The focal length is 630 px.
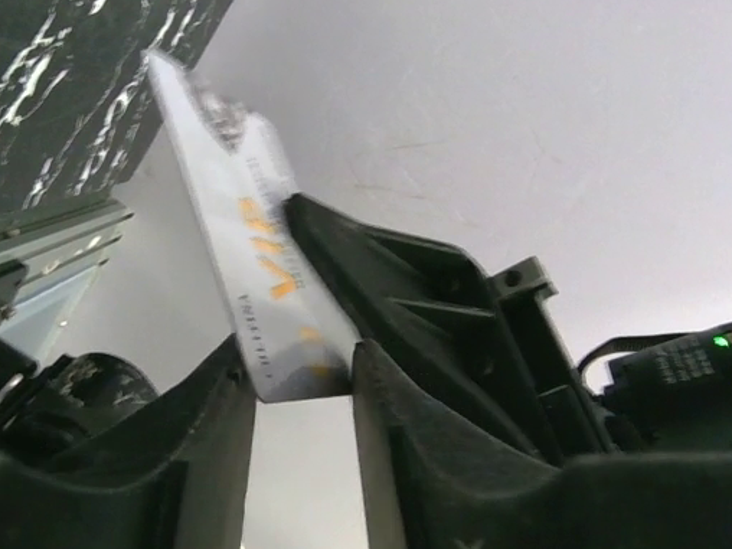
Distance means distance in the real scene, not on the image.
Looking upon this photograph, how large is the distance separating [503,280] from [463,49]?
1.293 ft

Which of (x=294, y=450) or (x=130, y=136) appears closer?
(x=130, y=136)

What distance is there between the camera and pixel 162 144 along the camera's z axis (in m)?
0.56

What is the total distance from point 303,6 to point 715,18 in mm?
352

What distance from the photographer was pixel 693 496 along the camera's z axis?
0.111 feet

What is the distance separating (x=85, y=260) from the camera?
0.56m

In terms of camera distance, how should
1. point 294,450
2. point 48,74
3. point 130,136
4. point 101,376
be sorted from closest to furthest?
point 48,74, point 101,376, point 130,136, point 294,450

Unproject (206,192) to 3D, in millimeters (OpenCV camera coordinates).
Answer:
(-35, -18, 136)

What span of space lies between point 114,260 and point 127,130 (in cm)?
18.9

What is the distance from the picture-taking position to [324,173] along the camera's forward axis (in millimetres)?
577

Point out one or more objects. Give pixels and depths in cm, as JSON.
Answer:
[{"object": "credit card", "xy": [251, 234], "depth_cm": 14.4}]

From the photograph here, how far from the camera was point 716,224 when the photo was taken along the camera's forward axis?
1.946 feet

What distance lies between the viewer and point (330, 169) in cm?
57.6

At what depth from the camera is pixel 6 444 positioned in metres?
0.30

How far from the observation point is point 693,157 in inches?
22.83

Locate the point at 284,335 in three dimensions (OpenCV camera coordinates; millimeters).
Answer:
(-18, 13, 135)

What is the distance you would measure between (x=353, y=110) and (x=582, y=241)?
0.24 m

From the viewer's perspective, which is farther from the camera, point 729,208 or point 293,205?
point 729,208
